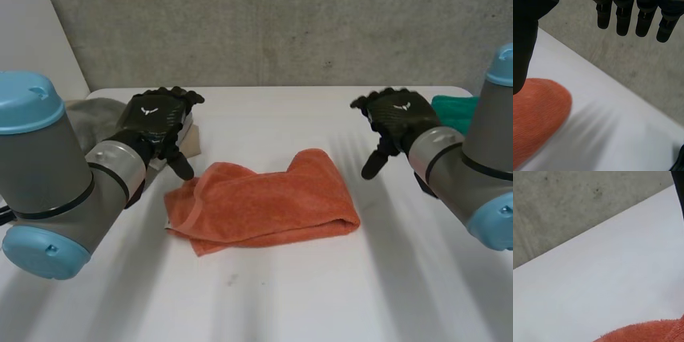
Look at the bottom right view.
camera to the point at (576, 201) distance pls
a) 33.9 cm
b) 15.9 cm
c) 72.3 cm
c
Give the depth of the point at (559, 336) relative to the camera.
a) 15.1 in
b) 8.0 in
a
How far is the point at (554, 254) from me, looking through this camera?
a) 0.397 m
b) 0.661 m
b
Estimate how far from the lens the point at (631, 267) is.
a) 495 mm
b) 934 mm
a
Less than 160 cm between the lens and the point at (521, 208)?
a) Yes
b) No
a
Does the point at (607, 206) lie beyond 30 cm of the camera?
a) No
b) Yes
b
